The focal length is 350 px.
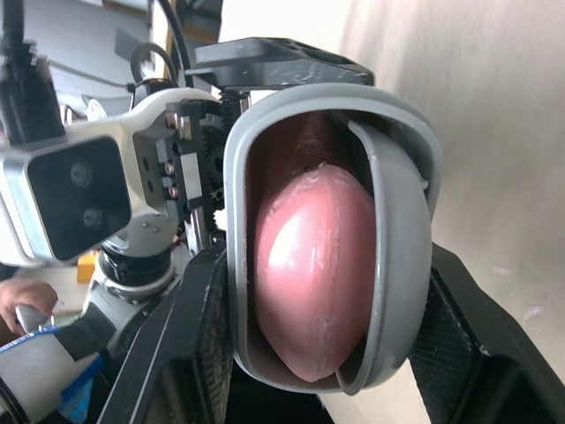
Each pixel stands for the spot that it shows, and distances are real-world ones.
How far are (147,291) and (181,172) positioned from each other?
0.195 metres

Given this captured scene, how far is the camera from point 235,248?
0.067 m

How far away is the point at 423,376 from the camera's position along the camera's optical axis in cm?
7.1

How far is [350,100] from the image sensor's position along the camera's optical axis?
63mm

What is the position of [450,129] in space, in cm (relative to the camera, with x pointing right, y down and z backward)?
(7.5, -3.7, -15.6)

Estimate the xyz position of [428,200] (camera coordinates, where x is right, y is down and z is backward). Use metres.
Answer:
(0.031, -0.002, -0.075)

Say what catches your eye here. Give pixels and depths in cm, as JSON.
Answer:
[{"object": "pink soap bar", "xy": [313, 266], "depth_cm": 5.8}, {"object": "grey lid", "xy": [397, 230], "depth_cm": 5.7}]

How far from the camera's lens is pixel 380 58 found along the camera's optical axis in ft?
0.678

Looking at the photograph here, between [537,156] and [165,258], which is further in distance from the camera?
[165,258]

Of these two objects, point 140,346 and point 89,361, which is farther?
point 89,361

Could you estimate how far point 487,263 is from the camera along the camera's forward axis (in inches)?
5.28

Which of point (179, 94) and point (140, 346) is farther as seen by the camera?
point (179, 94)

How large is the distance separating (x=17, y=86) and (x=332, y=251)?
123 mm

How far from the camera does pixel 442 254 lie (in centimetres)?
7.5

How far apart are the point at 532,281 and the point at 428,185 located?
77mm

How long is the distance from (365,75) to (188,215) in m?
0.102

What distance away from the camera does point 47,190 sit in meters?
0.119

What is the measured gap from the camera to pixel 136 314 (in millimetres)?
305
